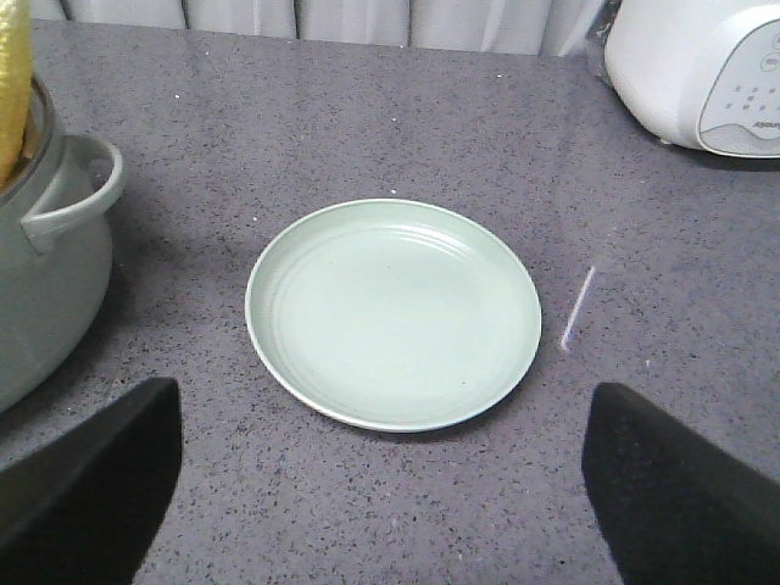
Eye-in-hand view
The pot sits 27 cm from the gripper's fingertips.
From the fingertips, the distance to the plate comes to 30 cm.
